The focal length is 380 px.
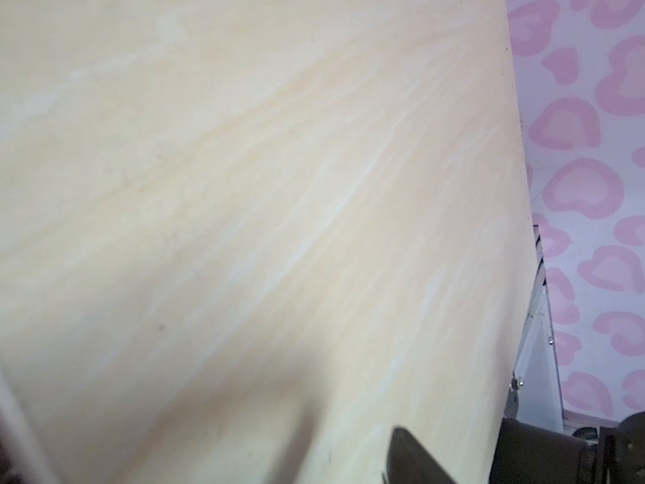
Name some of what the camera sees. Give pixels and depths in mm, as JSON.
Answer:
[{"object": "board", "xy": [191, 155], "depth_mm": 72}]

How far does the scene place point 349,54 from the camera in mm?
123

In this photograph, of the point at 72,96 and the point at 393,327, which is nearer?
the point at 72,96

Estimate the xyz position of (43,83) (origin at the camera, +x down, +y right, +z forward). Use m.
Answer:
(-0.023, -0.042, 0.051)

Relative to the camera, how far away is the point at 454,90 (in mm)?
226

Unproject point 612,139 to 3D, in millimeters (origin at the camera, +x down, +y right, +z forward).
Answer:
(-108, 311, 485)

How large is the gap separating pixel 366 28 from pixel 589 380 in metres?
0.648

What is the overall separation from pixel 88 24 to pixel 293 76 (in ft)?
0.174

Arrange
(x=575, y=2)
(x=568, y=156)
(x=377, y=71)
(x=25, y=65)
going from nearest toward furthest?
(x=25, y=65) < (x=377, y=71) < (x=575, y=2) < (x=568, y=156)

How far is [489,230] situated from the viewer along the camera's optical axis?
28.7cm

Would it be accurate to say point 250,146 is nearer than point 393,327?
Yes

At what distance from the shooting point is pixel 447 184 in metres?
0.206

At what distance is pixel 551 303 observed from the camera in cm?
59.6

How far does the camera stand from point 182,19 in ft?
0.232

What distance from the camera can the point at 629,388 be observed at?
0.599 m

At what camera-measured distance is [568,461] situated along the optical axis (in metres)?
0.283

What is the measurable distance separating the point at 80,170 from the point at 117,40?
0.023 m

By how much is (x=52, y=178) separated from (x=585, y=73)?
55.2 cm
